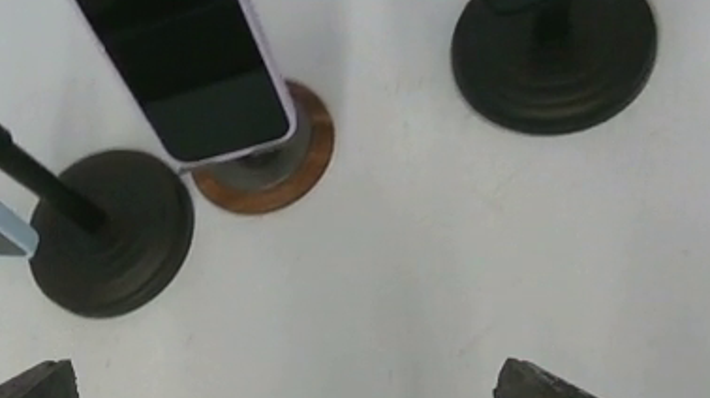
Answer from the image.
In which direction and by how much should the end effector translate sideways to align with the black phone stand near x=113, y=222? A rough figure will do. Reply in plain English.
The lateral offset of the black phone stand near x=113, y=222 from the gripper fingertips is 11 centimeters to the left.

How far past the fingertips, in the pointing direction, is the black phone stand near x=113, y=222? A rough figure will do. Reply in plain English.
Looking down the gripper's axis, the fingertips are behind the black phone stand near x=113, y=222 by 24 centimeters.

